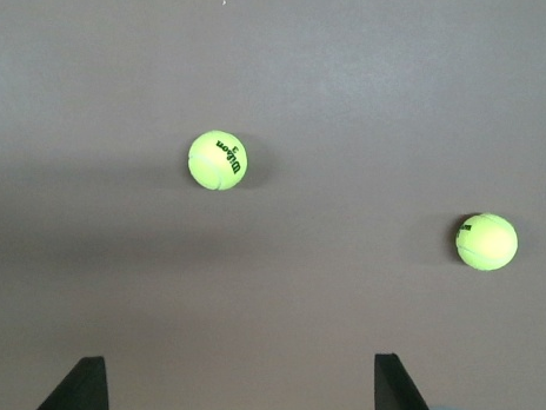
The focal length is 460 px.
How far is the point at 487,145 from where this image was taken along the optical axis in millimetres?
561

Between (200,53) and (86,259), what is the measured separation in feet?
0.985

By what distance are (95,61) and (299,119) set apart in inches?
10.00

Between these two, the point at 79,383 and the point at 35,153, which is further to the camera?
the point at 35,153

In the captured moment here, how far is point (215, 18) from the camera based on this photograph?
0.530m

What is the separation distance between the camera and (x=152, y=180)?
56.9 cm

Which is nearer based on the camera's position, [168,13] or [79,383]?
[79,383]

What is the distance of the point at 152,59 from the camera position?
1.769 feet

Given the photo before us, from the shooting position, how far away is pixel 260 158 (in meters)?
0.564

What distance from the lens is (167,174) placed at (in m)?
0.568

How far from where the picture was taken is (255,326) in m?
0.610

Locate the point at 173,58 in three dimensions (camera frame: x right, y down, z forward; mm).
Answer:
(-119, -175, 539)

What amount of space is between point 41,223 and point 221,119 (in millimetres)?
267

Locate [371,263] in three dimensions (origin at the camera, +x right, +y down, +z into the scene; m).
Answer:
(0.127, 0.075, 0.592)

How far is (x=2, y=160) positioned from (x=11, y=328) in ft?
0.742

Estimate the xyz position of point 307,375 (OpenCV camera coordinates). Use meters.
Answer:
(0.047, 0.232, 0.625)

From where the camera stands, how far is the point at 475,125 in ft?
1.825

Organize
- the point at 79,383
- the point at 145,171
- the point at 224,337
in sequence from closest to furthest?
the point at 79,383
the point at 145,171
the point at 224,337

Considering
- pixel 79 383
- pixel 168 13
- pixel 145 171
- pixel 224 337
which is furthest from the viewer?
pixel 224 337

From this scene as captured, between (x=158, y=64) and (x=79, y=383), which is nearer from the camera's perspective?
(x=79, y=383)

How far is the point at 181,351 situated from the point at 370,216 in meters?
0.310

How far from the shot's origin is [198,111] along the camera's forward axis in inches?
21.74

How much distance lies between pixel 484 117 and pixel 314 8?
0.244 meters
